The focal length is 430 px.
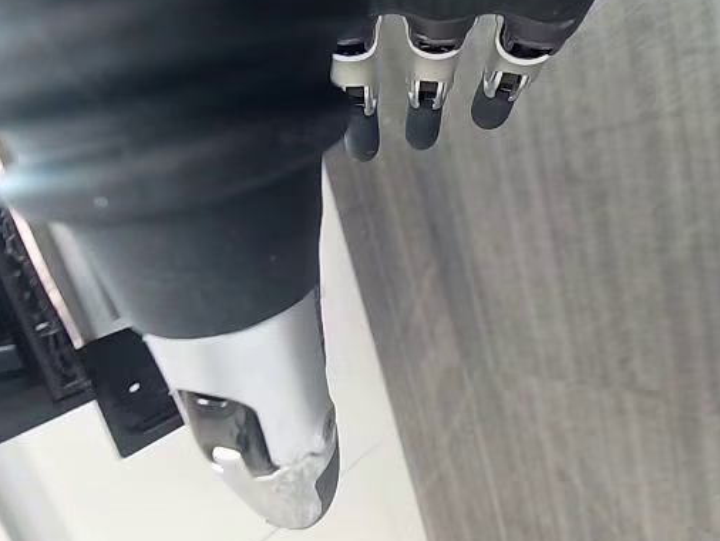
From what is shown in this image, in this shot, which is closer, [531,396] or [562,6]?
[562,6]

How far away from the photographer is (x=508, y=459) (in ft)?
2.878

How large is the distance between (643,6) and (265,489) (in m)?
0.704

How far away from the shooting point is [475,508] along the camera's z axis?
0.981 meters

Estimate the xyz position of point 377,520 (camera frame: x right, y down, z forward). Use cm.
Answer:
(4.5, 62.6, 104.7)

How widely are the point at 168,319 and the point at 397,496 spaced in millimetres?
1207

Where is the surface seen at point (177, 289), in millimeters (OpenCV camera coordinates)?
(-26, 3, 61)

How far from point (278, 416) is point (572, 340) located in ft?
2.469

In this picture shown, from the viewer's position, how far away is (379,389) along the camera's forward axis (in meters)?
1.136

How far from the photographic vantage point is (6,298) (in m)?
0.652

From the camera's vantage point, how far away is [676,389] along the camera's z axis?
2.017 feet

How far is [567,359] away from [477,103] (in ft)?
2.258

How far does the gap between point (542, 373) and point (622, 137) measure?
1.365 ft

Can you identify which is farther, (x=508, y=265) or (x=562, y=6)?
(x=508, y=265)

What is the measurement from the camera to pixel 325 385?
80mm

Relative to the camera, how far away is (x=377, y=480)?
1.072 m

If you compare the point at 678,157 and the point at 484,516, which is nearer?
the point at 678,157

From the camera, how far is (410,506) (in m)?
1.130

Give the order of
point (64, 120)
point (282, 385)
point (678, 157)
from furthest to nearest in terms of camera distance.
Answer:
point (678, 157) > point (282, 385) > point (64, 120)

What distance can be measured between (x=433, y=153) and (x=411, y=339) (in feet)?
1.397

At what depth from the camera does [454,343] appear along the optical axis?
914 millimetres

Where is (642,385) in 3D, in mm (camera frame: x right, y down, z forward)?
(439, 178, 649)

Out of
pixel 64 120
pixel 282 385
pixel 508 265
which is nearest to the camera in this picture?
pixel 64 120
